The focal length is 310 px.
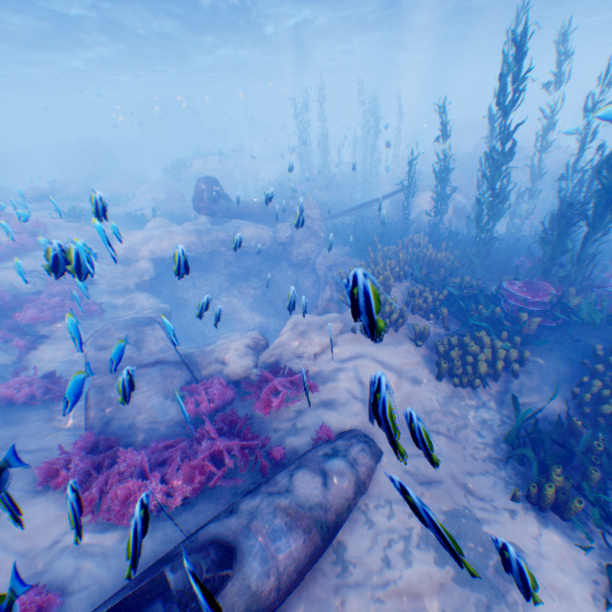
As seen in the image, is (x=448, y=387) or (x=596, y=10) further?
(x=596, y=10)

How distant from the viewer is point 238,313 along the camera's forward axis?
1708 centimetres

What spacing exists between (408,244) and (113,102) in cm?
8178

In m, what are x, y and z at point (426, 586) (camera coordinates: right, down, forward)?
(1.56, 3.64, 3.97)

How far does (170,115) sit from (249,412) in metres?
57.9

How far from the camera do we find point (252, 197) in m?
26.3

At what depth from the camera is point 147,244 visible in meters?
15.9

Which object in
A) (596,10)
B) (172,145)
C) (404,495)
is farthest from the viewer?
(172,145)

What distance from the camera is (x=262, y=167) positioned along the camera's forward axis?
41.9 metres

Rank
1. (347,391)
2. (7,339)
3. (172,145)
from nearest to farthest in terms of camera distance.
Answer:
(347,391)
(7,339)
(172,145)

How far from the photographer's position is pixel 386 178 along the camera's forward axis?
1153 inches

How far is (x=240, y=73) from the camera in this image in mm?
43219

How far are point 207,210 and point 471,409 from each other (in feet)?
44.0

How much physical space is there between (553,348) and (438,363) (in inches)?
105

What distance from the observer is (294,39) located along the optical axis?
1147 inches

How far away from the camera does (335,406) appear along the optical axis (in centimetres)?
645

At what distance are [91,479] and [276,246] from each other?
40.1 feet

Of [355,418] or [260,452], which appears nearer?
[260,452]

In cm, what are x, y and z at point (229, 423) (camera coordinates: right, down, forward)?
(-149, 229, 598)

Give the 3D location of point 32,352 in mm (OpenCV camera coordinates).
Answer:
(-8477, 1435, 9469)

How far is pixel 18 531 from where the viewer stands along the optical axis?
4414 mm

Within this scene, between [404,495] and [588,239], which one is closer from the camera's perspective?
[404,495]

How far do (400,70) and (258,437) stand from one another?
6145cm
